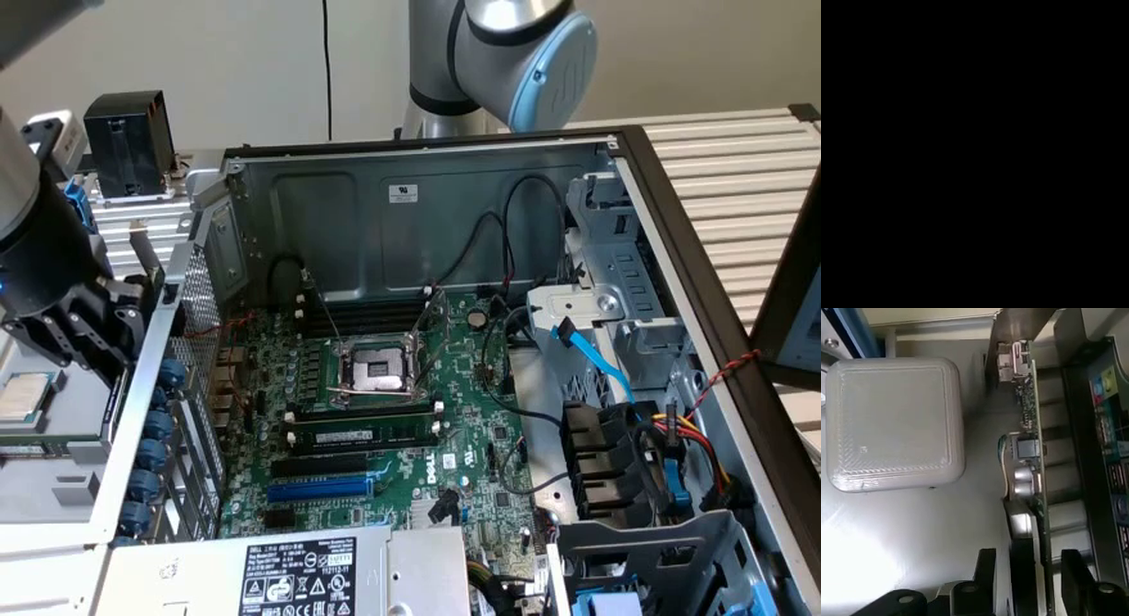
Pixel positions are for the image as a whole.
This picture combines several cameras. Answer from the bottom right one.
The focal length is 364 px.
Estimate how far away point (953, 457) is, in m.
0.077
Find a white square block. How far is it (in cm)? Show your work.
Location: (893, 424)
Edges: (825, 427), (962, 420)
Span in pixels = √((962 − 825)² + (427 − 420)²) = 137 px
True span ≈ 2.8 cm
Distance from the camera = focal length × true span ÷ span in pixels = 364 × 2.8 ÷ 137 = 7.4 cm
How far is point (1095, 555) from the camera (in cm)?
20.7
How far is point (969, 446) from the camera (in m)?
0.217
